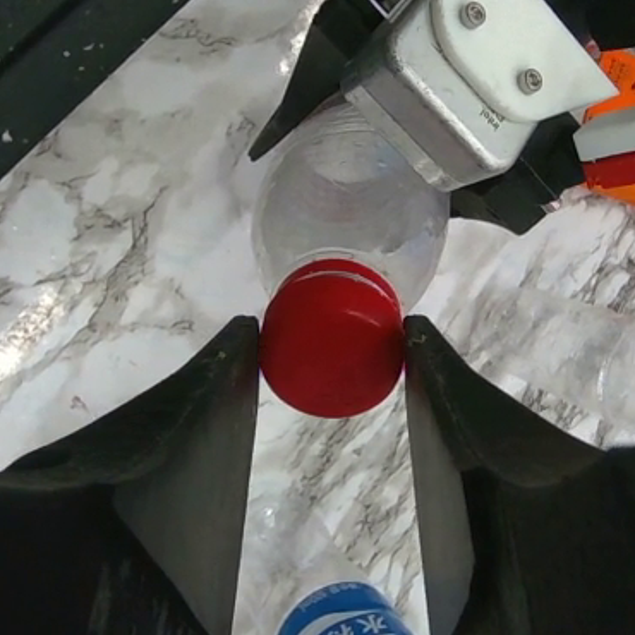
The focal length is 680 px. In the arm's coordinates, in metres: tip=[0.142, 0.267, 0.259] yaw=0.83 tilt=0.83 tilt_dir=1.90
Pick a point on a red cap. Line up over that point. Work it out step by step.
Red cap: at (332, 326)
Where the gripper would land: (330, 332)
Gap right in the image ≈ -0.005 m
Gap up in the image ≈ 0.005 m
Image right, in the arm's axes = (cos(yaw), sin(yaw)) = (cos(0.83), sin(0.83)) = (0.675, 0.738)
Image up, in the arm's axes = (-sin(yaw), cos(yaw)) = (-0.738, 0.675)
Move = gap right × image right + gap up × image up = -0.005 × (0.675, 0.738) + 0.005 × (-0.738, 0.675) = (-0.007, 0.000) m
Target = tip + move = (0.142, 0.267) + (-0.007, 0.000) = (0.135, 0.267) m
Length of the move = √((-0.007)² + 0.000²) = 0.007 m
Lined up already (within 0.02 m)? 0.007 < 0.02, so yes
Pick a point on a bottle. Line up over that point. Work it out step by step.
Bottle: at (350, 223)
Where the gripper would land: (330, 332)
Gap right in the image ≈ 0.020 m
Gap up in the image ≈ 0.020 m
Image right, in the arm's axes = (cos(yaw), sin(yaw)) = (cos(0.83), sin(0.83)) = (0.675, 0.738)
Image up, in the arm's axes = (-sin(yaw), cos(yaw)) = (-0.738, 0.675)
Move = gap right × image right + gap up × image up = 0.020 × (0.675, 0.738) + 0.020 × (-0.738, 0.675) = (-0.001, 0.028) m
Target = tip + move = (0.142, 0.267) + (-0.001, 0.028) = (0.141, 0.295) m
Length of the move = √((-0.001)² + 0.028²) = 0.028 m
Lined up already (within 0.02 m)? 0.028 ≥ 0.02, so no
